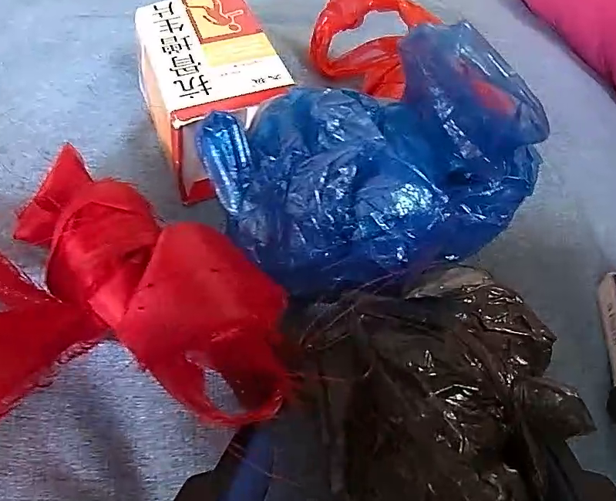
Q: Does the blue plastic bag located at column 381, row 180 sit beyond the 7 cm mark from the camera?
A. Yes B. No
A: A.
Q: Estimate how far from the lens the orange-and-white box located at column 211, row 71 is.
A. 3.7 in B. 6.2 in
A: B.
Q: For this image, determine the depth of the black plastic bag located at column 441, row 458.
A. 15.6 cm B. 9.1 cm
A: B.
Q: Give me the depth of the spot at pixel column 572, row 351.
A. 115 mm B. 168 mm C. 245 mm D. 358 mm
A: B.
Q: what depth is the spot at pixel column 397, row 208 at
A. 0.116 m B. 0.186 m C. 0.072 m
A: A.
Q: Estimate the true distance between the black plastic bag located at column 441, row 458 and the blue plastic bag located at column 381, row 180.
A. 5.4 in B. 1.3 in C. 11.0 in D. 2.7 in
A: D.
